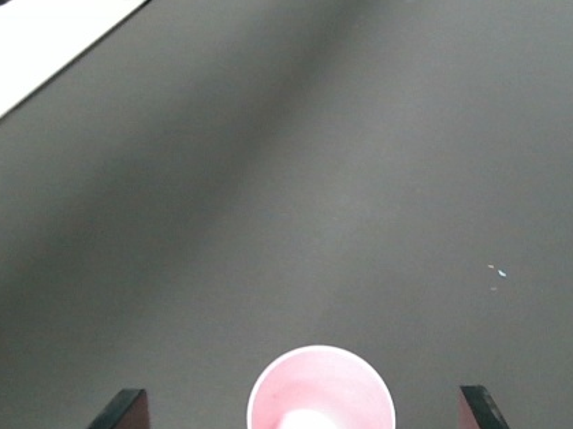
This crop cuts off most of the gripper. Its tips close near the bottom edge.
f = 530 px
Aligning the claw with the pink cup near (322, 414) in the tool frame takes 0.1 cm left and 7.9 cm down.
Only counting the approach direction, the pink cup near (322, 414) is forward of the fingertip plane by 17.6 cm.
